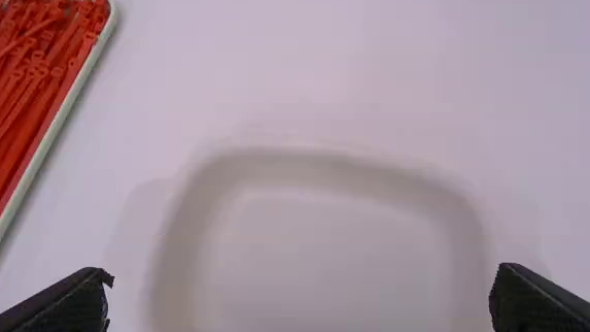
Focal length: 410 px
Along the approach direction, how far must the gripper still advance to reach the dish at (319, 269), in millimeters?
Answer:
I'd say 122mm.
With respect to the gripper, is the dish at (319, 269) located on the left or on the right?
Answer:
It's right for the dish at (319, 269).
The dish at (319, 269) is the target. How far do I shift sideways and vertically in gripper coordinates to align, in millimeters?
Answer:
You'd move 12mm to the right and 110mm down.
